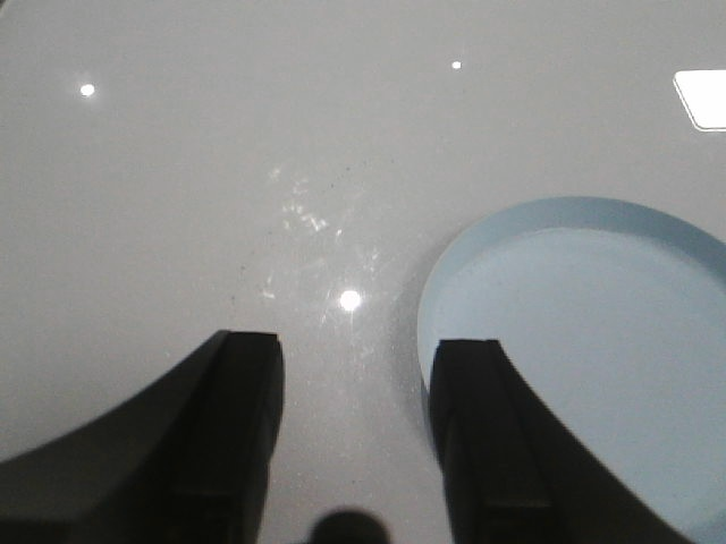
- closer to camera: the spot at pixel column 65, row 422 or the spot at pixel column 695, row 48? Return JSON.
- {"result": "spot at pixel column 65, row 422"}
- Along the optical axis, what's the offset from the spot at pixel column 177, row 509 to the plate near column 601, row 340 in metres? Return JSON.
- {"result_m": 0.213}
